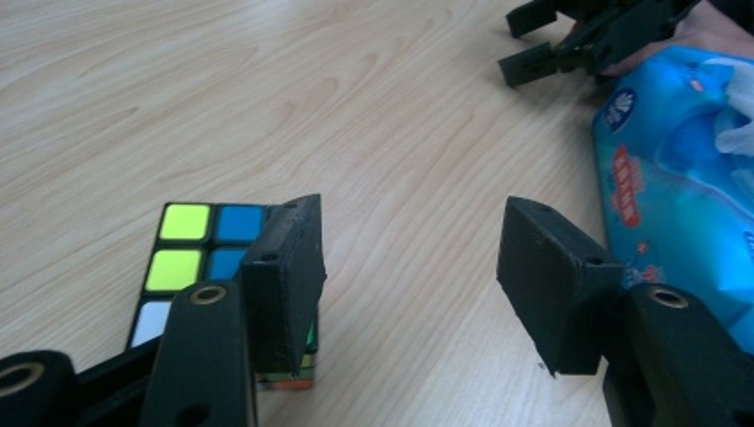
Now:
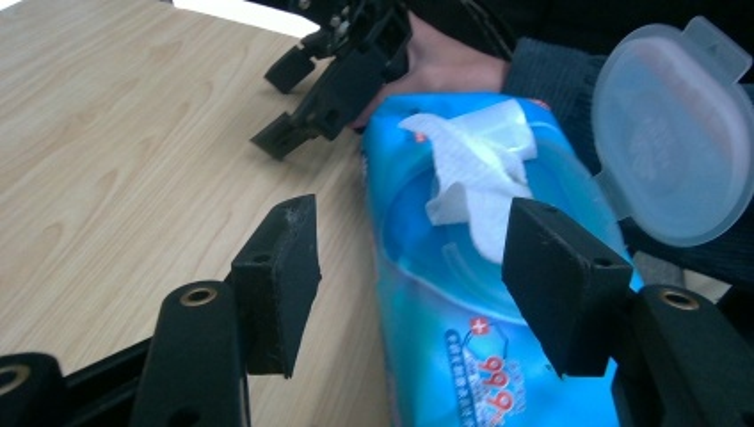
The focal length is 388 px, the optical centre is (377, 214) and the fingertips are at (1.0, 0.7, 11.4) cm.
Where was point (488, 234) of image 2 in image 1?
out of view
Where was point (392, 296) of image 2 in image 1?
[669, 196]
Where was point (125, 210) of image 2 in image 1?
[386, 85]
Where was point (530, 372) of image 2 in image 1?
out of view
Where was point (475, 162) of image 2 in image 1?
out of view
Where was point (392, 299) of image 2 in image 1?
[669, 198]
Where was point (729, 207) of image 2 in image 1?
out of view
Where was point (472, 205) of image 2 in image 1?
out of view
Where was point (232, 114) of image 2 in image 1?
[469, 40]
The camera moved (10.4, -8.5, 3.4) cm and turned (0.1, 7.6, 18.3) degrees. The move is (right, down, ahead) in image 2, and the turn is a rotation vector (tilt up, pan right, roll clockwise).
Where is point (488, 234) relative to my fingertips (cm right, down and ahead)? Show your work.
In image 1: out of view, so can't triangulate
Depth ≈ 15.7 cm
Right of the camera = (x − centre x) × depth ÷ focal length = (488 − 377) × 15.7 ÷ 388 = 4.5 cm
Down from the camera = (y − centre y) × depth ÷ focal length = (234 − 214) × 15.7 ÷ 388 = 0.8 cm
Offset = (right, down, depth) − fingertips = (4.5, 0.8, 15.7) − (1.0, 0.7, 11.4) = (3.5, 0.1, 4.3) cm
Would closing now pinch that exact spot? no
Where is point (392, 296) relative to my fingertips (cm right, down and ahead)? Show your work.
In image 1: (669, 196)
Lens distortion: small
With the camera's turn undone = (669, 196) rotated by (-0.1, -7.6, -18.3) degrees = (578, 122)
Shift in x = 578 − 392 = 186 px
Pixels from centre = 578 − 377 = 201 px
Depth = (focal length × move right − pixels from centre × move ahead) ÷ shift = (388 × 10.4 − 201 × 3.4) ÷ 186 = (4035.2 − 683.4) ÷ 186 = 3351.8 ÷ 186 = 18.0 cm
Right of the camera = (x − centre x) × depth ÷ focal length = (392 − 377) × 18.0 ÷ 388 = 0.7 cm
Down from the camera = (y − centre y) × depth ÷ focal length = (296 − 214) × 18.0 ÷ 388 = 3.8 cm
Offset = (right, down, depth) − fingertips = (0.7, 3.8, 18.0) − (1.0, 0.7, 11.4) = (-0.3, 3.1, 6.6) cm
Would closing now pinch that exact spot? no
